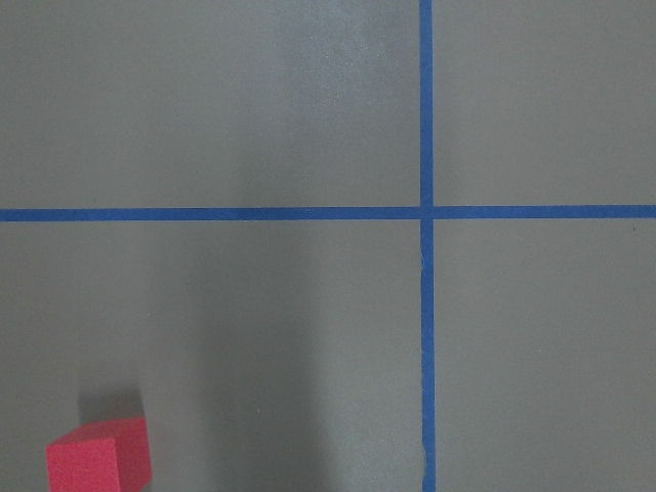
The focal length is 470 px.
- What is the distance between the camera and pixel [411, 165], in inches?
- About 15.0 inches
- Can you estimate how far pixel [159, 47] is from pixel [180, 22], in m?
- About 0.028 metres
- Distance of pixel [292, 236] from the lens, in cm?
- About 38.2 centimetres
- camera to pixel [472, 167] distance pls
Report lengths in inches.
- About 14.9 inches
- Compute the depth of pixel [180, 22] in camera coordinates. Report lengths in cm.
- About 39.0 centimetres
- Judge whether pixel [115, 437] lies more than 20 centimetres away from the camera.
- Yes
